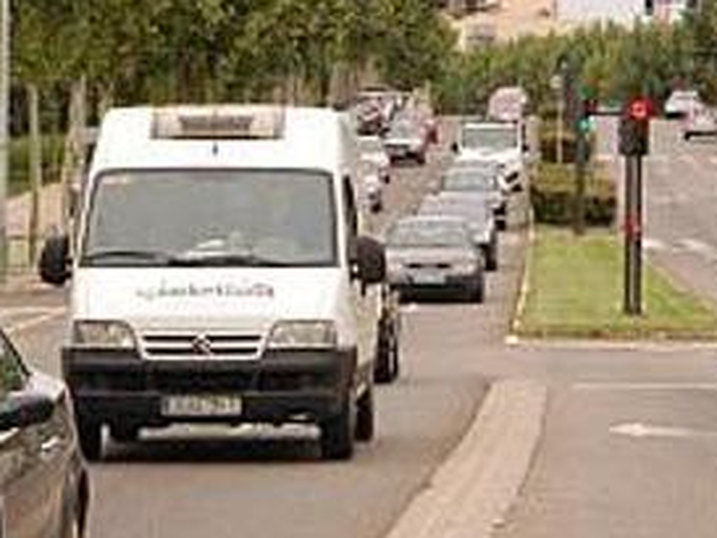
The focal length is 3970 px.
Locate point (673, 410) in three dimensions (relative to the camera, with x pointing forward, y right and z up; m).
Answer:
(36.56, 2.90, -1.31)

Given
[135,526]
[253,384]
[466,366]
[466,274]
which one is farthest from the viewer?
[466,274]

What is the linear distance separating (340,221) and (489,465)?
7.59 ft

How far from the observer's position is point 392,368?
4207 centimetres

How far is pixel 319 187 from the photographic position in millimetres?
28423

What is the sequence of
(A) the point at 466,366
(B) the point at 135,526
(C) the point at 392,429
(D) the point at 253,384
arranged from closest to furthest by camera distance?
(B) the point at 135,526
(D) the point at 253,384
(C) the point at 392,429
(A) the point at 466,366

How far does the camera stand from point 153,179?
2852 centimetres

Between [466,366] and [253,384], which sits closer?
[253,384]

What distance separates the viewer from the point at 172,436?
104 ft

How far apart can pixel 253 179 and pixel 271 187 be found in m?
0.14

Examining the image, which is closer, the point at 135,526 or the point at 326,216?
the point at 135,526

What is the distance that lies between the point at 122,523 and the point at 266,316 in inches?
211

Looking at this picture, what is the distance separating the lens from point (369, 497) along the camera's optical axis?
24.7m

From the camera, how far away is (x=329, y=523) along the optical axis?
73.7ft

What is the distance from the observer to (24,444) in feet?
49.5

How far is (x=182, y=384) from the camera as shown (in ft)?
91.0

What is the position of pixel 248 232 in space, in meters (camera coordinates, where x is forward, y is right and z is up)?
(28.25, -0.78, 0.26)

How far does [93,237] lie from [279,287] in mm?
1477

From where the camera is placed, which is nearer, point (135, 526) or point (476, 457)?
point (135, 526)

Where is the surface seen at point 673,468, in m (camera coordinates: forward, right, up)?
(28.08, 2.23, -1.41)

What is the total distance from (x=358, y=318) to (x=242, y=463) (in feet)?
4.54

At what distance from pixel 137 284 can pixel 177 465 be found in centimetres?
131

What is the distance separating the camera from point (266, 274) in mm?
27964
